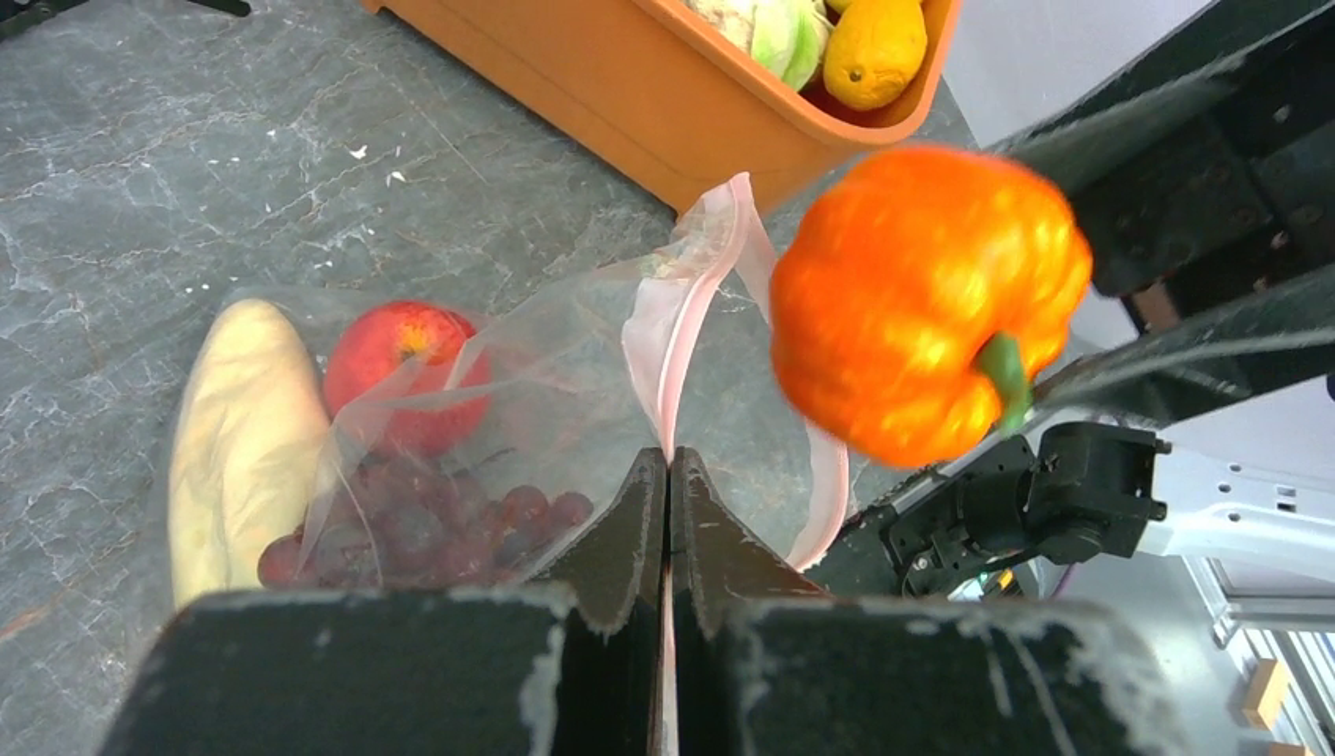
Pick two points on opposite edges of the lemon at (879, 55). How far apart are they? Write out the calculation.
Actual span: about 6.0 cm
Endpoints: (825, 55), (924, 55)
Span in the image = 924 - 825 = 99 px
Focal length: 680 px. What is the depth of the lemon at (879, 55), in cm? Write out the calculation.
Distance = focal length * actual span / span in the image = 680 * 6.0 / 99 = 41.2 cm
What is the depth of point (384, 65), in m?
0.43
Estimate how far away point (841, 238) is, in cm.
15.2
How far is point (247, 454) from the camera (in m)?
0.29
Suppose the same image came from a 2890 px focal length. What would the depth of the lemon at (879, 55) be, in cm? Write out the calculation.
Distance = focal length * actual span / span in the image = 2890 * 6.0 / 99 = 175.2 cm
